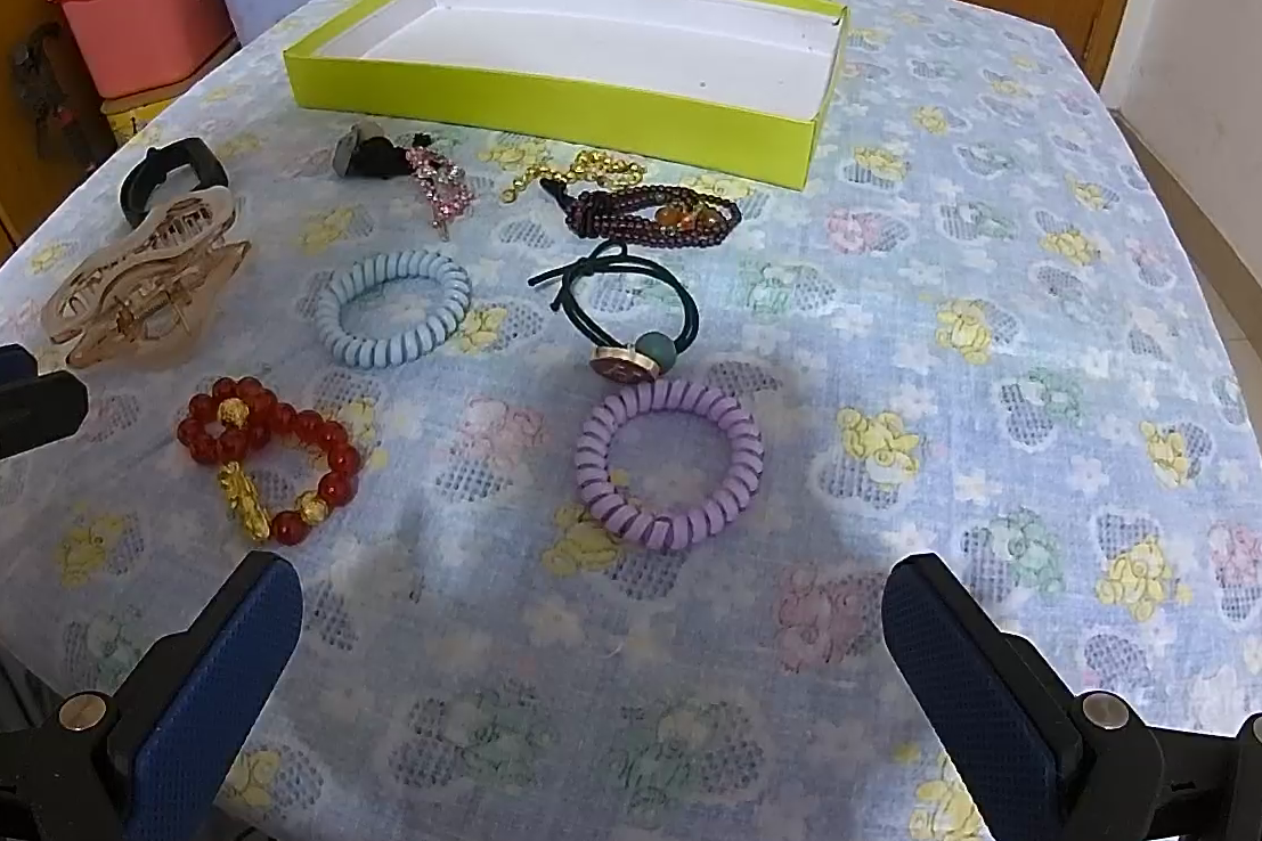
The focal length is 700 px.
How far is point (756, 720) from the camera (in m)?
0.144
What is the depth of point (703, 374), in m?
0.214
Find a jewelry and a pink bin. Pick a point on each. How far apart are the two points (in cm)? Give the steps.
Jewelry: pixel (657, 532), depth ≈ 17.3 cm
Pink bin: pixel (144, 17), depth ≈ 72.3 cm
Offset across the image ≈ 80.0 cm
Depth offset = 72.3 - 17.3 = 55.0 cm
Total distance = √(offset across the image² + depth offset²) = √(80.0² + 55.0²) = 97.1 cm
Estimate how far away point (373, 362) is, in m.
0.218
